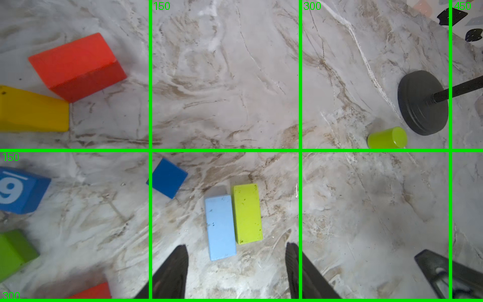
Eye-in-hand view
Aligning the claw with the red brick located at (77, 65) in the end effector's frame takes 144 millimeters to the left and 90 millimeters up.
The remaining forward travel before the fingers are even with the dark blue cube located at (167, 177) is 87 millimeters.
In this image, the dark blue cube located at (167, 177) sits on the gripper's left.
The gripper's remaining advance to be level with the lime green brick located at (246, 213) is 85 millimeters.
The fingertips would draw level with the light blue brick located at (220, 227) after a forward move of 72 millimeters.
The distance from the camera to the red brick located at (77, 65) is 153 millimeters.
